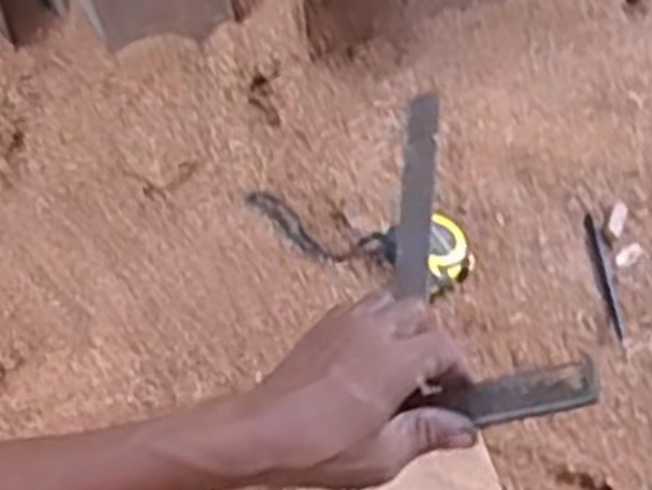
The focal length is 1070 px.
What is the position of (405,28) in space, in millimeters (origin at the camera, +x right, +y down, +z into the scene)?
(82, -224, 1124)

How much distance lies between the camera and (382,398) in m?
0.556

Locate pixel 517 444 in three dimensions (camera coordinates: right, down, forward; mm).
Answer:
(145, 152, 822)

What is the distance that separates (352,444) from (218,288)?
31.5 cm

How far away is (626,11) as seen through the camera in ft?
3.825

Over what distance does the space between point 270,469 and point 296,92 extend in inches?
19.90

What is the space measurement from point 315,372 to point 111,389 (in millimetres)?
240

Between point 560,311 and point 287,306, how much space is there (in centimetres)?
24.3

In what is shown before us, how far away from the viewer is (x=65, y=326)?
0.759 metres

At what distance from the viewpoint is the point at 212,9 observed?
91.0 cm

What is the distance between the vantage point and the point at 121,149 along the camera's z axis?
858mm

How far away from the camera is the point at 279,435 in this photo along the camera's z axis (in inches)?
21.18

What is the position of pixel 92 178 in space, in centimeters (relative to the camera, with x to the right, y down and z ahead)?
(-18.5, -5.2, 84.3)

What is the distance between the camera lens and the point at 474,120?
1.036 m

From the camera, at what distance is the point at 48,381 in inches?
28.99

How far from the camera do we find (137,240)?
84.0 cm

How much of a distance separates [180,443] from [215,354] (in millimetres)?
265

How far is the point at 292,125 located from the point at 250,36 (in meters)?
0.087
